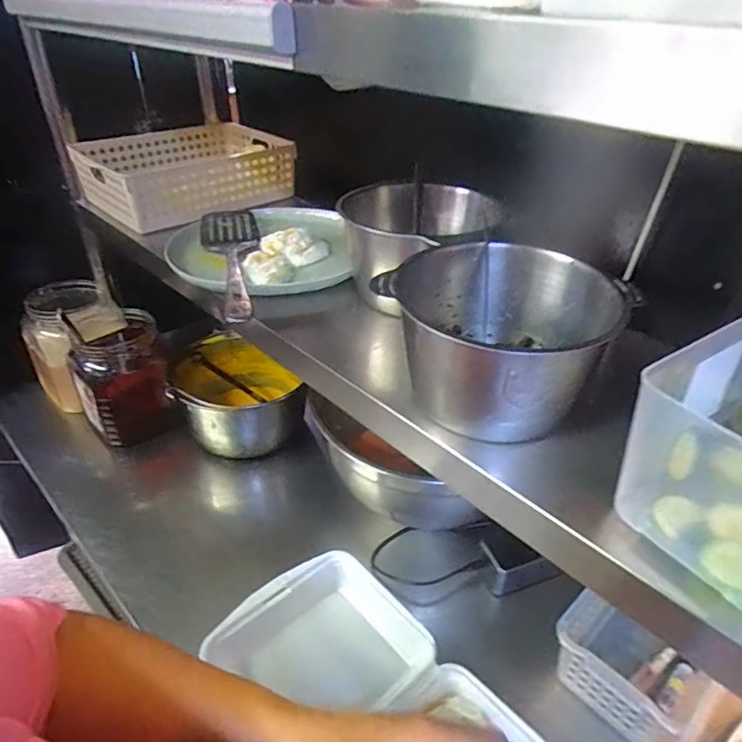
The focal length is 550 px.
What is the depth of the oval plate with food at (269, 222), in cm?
71.7
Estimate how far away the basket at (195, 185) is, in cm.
88.8
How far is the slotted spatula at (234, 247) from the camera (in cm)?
67.8
